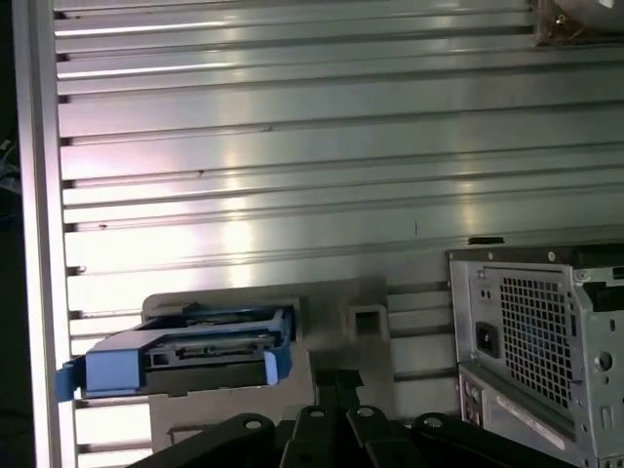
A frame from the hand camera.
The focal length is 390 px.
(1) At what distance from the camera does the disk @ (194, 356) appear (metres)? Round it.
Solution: 0.20
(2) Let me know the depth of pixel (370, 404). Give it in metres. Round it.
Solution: 0.35
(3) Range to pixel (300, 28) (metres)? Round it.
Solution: 0.37
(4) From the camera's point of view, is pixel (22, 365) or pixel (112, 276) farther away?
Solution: pixel (22, 365)
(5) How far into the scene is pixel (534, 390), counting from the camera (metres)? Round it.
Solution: 0.25
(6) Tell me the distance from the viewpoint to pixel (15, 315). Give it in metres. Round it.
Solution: 1.16
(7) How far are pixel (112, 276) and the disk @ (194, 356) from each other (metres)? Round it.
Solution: 0.20
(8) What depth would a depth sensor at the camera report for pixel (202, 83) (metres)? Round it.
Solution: 0.36
